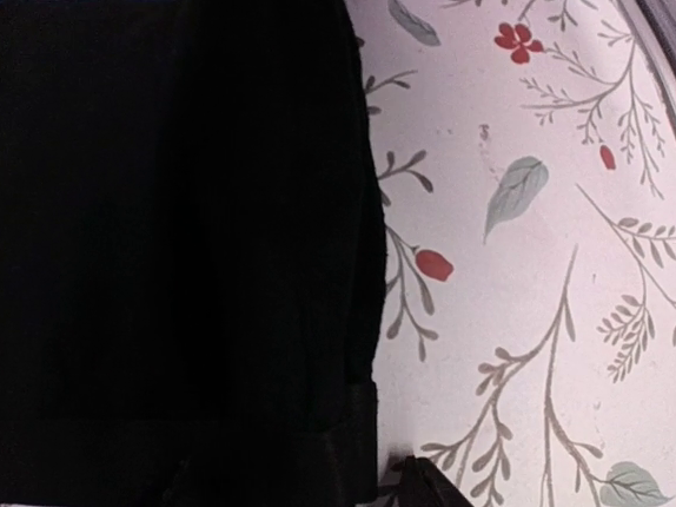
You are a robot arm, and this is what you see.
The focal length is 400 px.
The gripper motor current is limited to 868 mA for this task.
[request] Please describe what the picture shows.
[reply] The picture shows a piece of black fabric lying on a pale surface printed with flowers, leaves and branching stems.
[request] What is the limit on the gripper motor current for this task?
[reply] The gripper motor current is limited to 868 mA.
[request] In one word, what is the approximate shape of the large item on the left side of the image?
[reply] Rectangular
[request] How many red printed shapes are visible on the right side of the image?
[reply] There are three red printed shapes.
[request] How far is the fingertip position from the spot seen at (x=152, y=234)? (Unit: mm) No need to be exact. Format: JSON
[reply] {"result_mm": 79}
